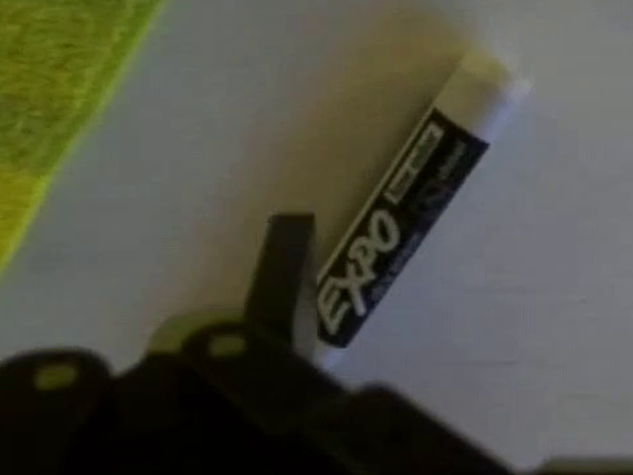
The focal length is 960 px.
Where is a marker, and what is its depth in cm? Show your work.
Location: (411, 201)
Opposite edges: (379, 180), (437, 221)
Apparent span = sqrt((437 - 379)**2 + (221 - 180)**2) = 71 px
True span ~ 1.8 cm
Distance = focal length * true span / apparent span = 960 * 1.8 / 71 = 24.3 cm
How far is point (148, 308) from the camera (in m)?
0.242
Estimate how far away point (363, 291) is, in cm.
24.3
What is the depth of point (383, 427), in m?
0.092
